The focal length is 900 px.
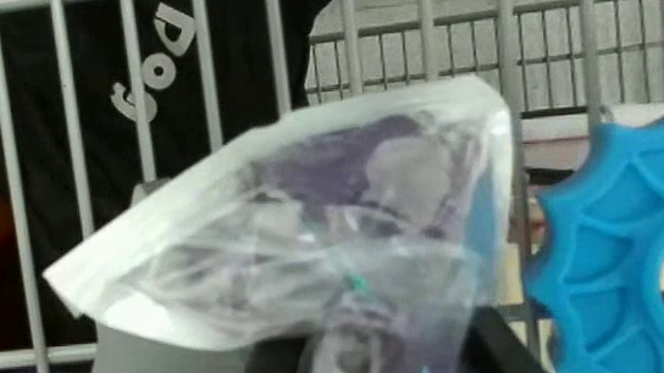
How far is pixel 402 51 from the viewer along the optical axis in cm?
90.9

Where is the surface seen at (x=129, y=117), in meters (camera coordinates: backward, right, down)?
(-0.587, -0.133, -0.046)

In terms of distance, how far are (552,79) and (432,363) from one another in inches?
30.42

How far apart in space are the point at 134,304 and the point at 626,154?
119 millimetres

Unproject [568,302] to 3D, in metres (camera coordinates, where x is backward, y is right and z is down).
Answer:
(-0.221, 0.056, 0.028)

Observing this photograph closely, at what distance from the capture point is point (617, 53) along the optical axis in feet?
2.918

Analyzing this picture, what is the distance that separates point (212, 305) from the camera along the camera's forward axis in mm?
172

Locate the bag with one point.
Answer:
(300, 218)

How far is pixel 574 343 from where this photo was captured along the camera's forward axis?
0.222 metres

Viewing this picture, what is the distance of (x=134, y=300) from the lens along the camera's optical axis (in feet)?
0.567

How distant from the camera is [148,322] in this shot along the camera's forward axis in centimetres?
17.1

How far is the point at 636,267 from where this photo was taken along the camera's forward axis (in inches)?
8.53

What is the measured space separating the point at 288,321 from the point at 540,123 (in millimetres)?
552

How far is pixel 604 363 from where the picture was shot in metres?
0.223
